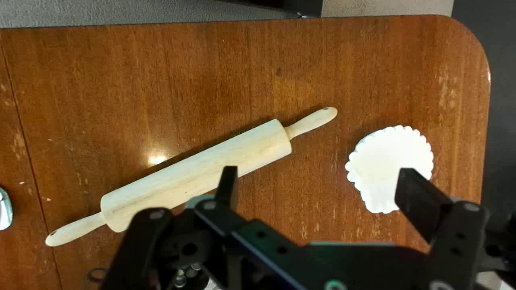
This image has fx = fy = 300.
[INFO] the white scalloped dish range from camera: 49.4 cm
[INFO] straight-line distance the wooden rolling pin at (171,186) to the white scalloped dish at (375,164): 32.7 cm
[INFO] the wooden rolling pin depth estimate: 40.2 cm
